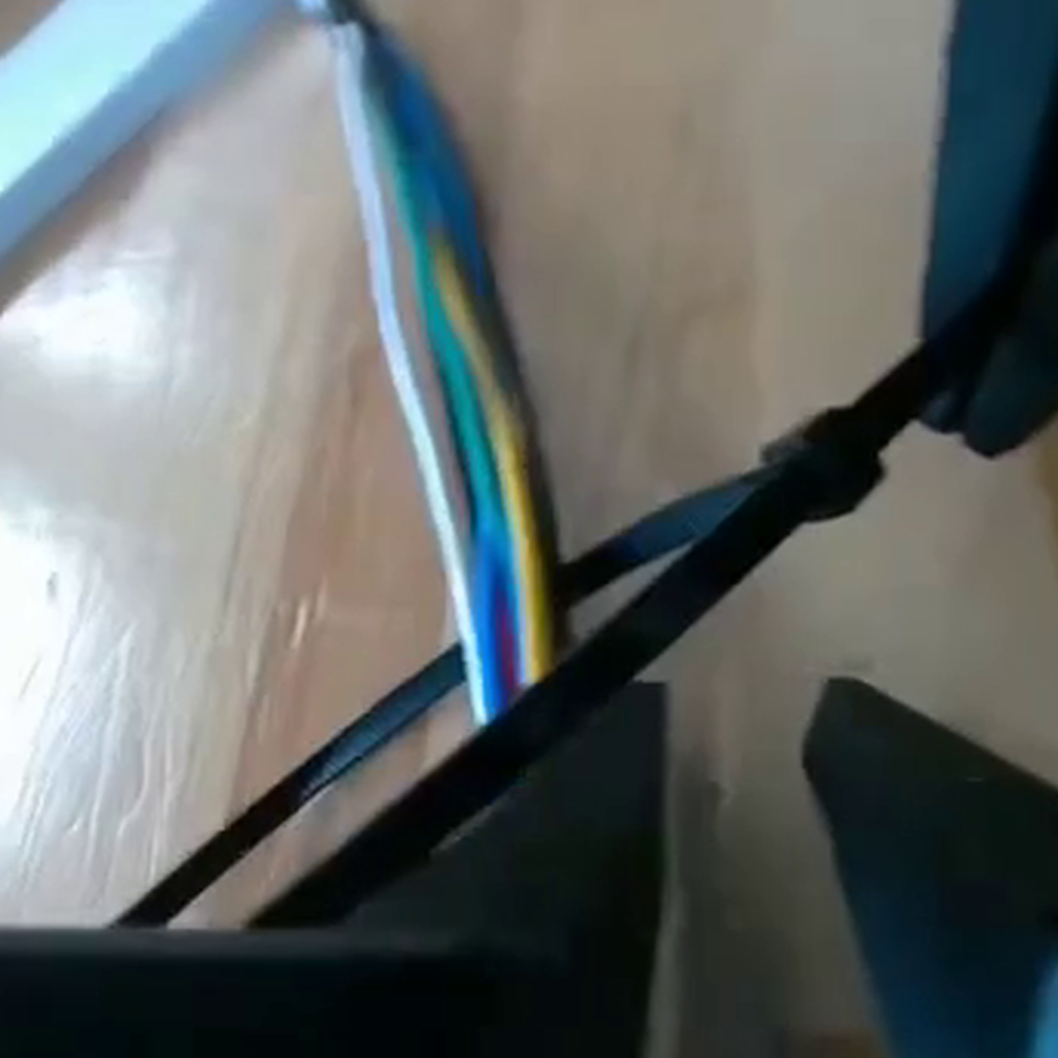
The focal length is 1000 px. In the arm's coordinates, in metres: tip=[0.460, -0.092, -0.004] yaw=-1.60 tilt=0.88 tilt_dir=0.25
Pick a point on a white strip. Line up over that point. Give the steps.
White strip: at (453, 545)
Where the gripper would land: (741, 729)
Error right in the picture ~ -0.035 m
Error up in the picture ~ 0.026 m
Picture right, in the arm's axes = (cos(yaw), sin(yaw)) = (cos(-1.60), sin(-1.60)) = (-0.029, -1.000)
Picture up, in the arm's axes = (-sin(yaw), cos(yaw)) = (1.000, -0.029)
Move = error right * picture right + error up * picture up = -0.035 * (-0.029, -1.000) + 0.026 * (1.000, -0.029) = (0.027, 0.034) m
Goal = tip + move = (0.460, -0.092) + (0.027, 0.034) = (0.487, -0.058) m
Distance to move = sqrt(0.027**2 + 0.034**2) = 0.043 m
Lined up already (within 0.02 m)? 0.043 >= 0.02, so no
